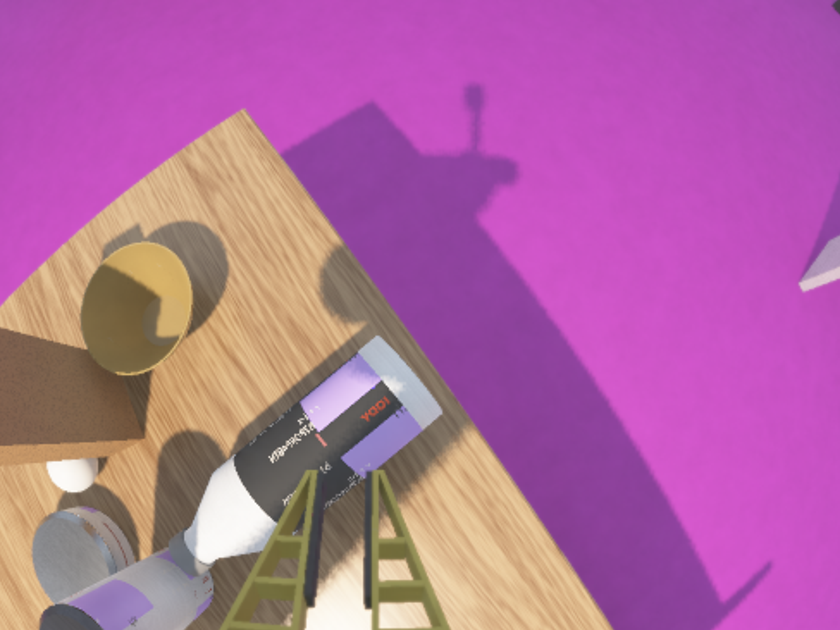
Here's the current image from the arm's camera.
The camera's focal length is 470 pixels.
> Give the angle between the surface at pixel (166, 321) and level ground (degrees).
About 0°
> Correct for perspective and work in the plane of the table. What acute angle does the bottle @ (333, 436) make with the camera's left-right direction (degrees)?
About 41°
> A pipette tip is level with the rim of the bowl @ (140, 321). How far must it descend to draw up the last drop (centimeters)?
About 4 centimeters
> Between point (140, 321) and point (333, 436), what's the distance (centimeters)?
About 18 centimeters
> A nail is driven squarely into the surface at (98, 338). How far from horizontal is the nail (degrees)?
About 24°
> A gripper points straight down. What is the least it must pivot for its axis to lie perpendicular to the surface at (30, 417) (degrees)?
About 90°
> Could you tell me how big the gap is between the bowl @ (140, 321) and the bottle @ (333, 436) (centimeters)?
About 7 centimeters
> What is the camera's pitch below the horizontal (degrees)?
About 77°
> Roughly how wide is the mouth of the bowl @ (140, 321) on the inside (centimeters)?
About 9 centimeters
